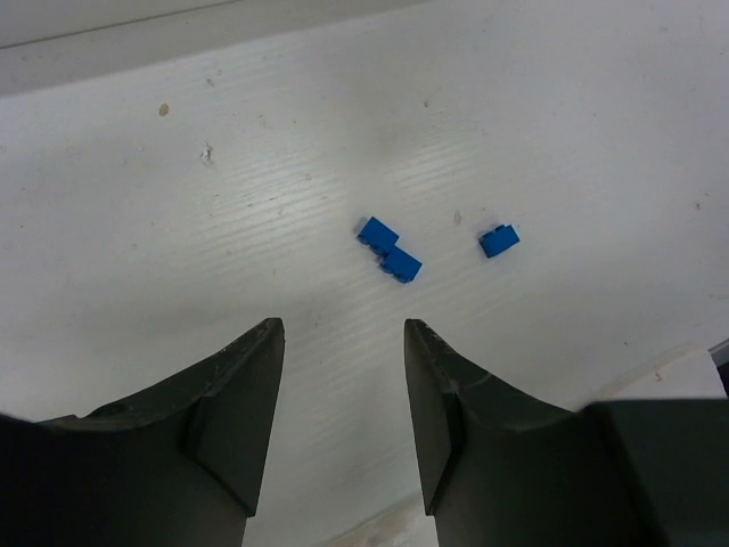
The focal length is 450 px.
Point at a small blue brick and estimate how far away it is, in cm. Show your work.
Position in the image: (502, 238)
Endpoints: (483, 249), (515, 231)
Apparent size = √((515 - 483)² + (249 - 231)²) = 37 px
Physical size ≈ 1.8 cm
Depth = focal length · physical size / apparent size = 450 · 1.8 / 37 = 21.9 cm
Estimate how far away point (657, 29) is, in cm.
26.5
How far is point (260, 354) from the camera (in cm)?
11.5
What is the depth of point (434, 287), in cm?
21.1
